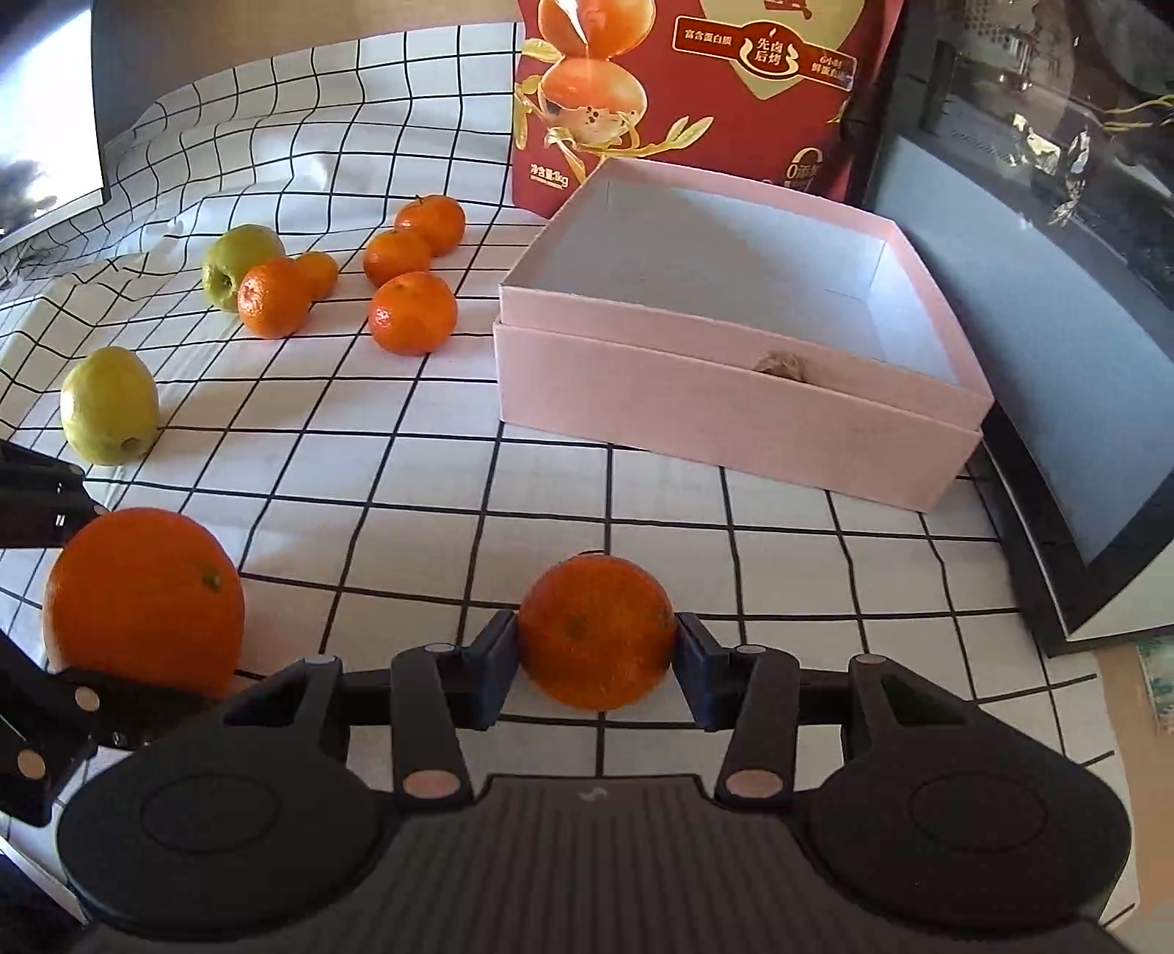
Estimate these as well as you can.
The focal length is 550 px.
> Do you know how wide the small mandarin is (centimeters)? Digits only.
3.9
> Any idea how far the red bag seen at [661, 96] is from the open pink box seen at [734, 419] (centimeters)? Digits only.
23.8
